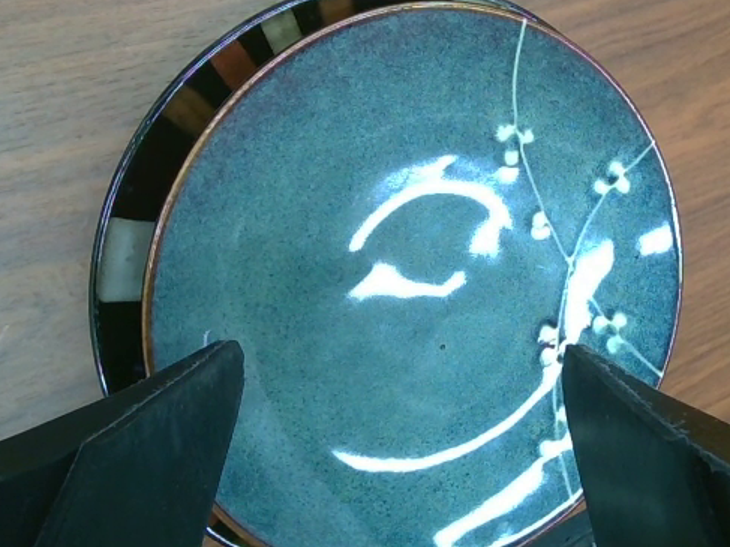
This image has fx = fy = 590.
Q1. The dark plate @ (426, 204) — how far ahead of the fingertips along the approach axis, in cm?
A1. 8

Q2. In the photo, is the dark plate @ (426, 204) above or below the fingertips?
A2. above

